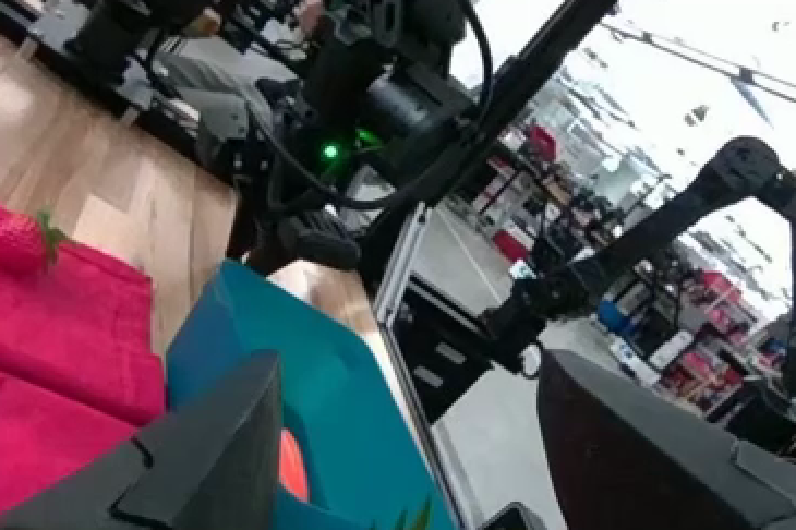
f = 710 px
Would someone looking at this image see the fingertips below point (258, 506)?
no
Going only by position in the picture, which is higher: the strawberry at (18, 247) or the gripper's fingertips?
the strawberry at (18, 247)
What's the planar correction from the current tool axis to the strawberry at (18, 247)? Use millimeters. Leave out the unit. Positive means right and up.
(-197, -67)
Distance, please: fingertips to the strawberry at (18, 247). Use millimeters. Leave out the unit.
339
